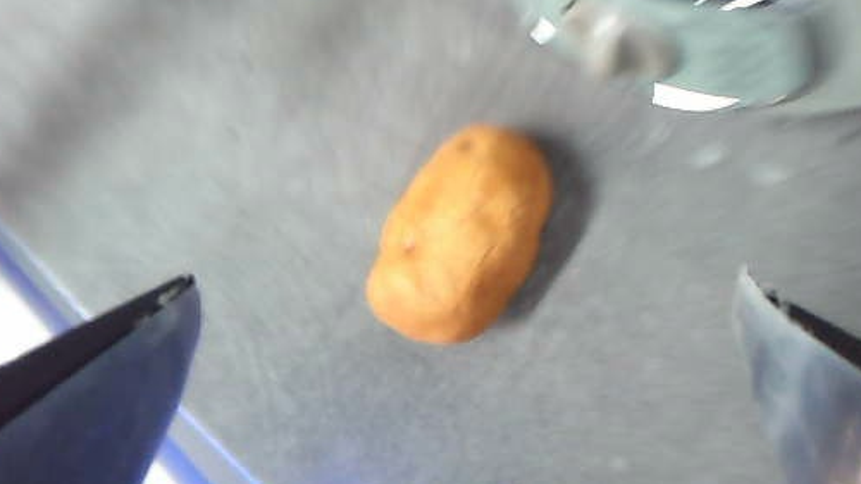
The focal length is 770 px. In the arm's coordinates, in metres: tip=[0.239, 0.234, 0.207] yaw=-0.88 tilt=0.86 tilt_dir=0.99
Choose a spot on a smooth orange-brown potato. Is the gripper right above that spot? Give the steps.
Smooth orange-brown potato: at (460, 235)
Spot straight below the gripper: (640, 418)
Error right in the image: about -0.053 m
Error up in the image: about 0.061 m
Image right, in the arm's axes = (cos(yaw), sin(yaw)) = (cos(-0.88), sin(-0.88)) = (0.637, -0.771)
Image up, in the arm's axes = (-sin(yaw), cos(yaw)) = (0.771, 0.637)
Move = error right * image right + error up * image up = -0.053 * (0.637, -0.771) + 0.061 * (0.771, 0.637) = (0.013, 0.080) m
New position = tip + move = (0.239, 0.234) + (0.013, 0.080) = (0.252, 0.314) m
Distance to move = sqrt(0.013^2 + 0.080^2) = 0.081 m
Lined up (within 0.02 m)? 0.081 >= 0.02, so no
